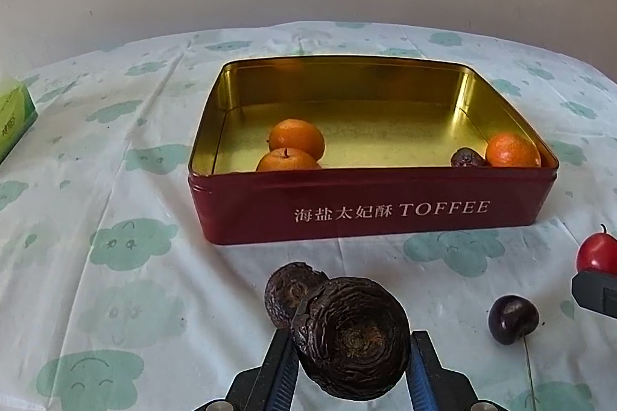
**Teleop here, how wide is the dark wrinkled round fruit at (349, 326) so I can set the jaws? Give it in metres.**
About 0.035 m.

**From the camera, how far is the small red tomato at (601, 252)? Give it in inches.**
Around 5.9 in.

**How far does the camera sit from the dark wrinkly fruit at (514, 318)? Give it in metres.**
About 0.174 m.

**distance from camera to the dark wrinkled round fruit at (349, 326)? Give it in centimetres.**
Looks like 10.9 cm.

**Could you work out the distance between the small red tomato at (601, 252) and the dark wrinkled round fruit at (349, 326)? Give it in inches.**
I'd say 5.1 in.

